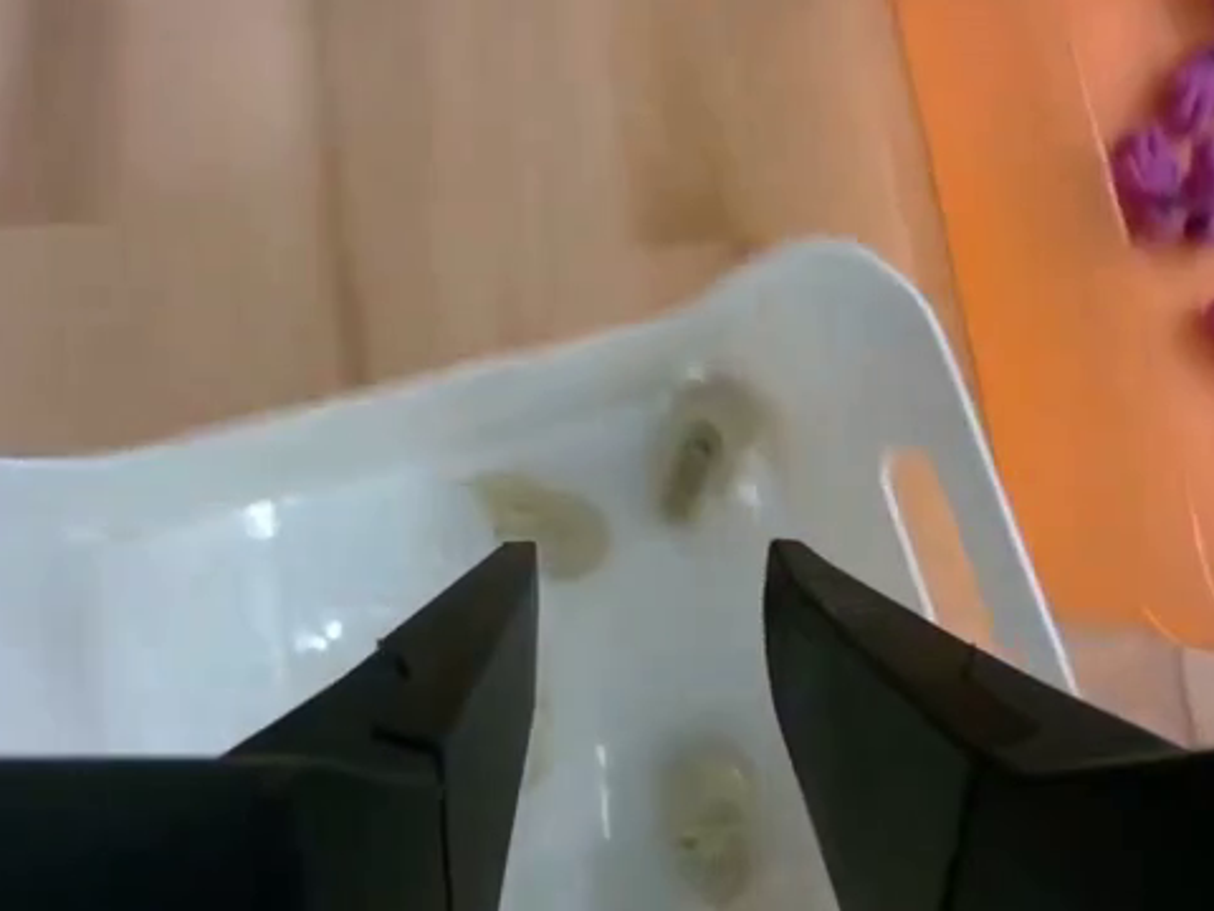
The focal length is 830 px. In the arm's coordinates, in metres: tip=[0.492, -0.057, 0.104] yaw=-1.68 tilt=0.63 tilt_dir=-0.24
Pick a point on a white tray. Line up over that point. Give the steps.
White tray: at (51, 606)
Spot straight below the gripper: (595, 626)
Error right in the picture ≈ -0.121 m
Error up in the picture ≈ 0.002 m
Picture right, in the arm's axes = (cos(yaw), sin(yaw)) = (cos(-1.68), sin(-1.68)) = (-0.109, -0.994)
Picture up, in the arm's axes = (-sin(yaw), cos(yaw)) = (0.994, -0.109)
Move = error right × picture right + error up × picture up = -0.121 × (-0.109, -0.994) + 0.002 × (0.994, -0.109) = (0.015, 0.120) m
New position = tip + move = (0.492, -0.057) + (0.015, 0.120) = (0.507, 0.063) m
Distance to move = √(0.015² + 0.120²) = 0.121 m
Lined up already (within 0.02 m)? 0.121 ≥ 0.02, so no
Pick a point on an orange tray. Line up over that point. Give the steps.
Orange tray: at (1205, 477)
Spot straight below the gripper: (595, 626)
Error right in the picture ≈ 0.182 m
Error up in the picture ≈ 0.045 m
Picture right, in the arm's axes = (cos(yaw), sin(yaw)) = (cos(-1.68), sin(-1.68)) = (-0.109, -0.994)
Picture up, in the arm's axes = (-sin(yaw), cos(yaw)) = (0.994, -0.109)
Move = error right × picture right + error up × picture up = 0.182 × (-0.109, -0.994) + 0.045 × (0.994, -0.109) = (0.025, -0.186) m
New position = tip + move = (0.492, -0.057) + (0.025, -0.186) = (0.517, -0.243) m
Distance to move = √(0.025² + (-0.186)²) = 0.188 m
Lined up already (within 0.02 m)? 0.188 ≥ 0.02, so no
